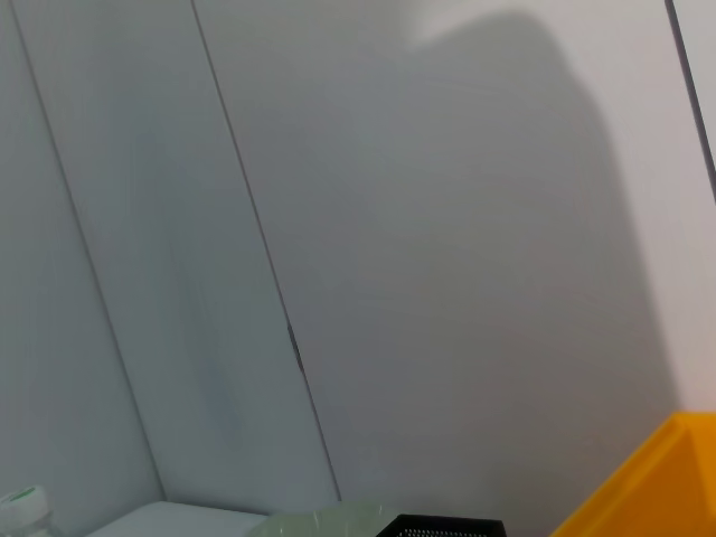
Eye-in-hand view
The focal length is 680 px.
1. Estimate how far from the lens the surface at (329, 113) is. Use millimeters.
564 millimeters
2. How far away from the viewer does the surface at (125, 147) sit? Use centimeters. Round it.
81 centimeters
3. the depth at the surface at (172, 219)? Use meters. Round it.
0.77 meters
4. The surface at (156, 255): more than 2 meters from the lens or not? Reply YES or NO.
NO
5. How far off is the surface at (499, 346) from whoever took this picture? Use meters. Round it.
0.50 meters
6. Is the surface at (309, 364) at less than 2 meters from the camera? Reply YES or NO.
YES
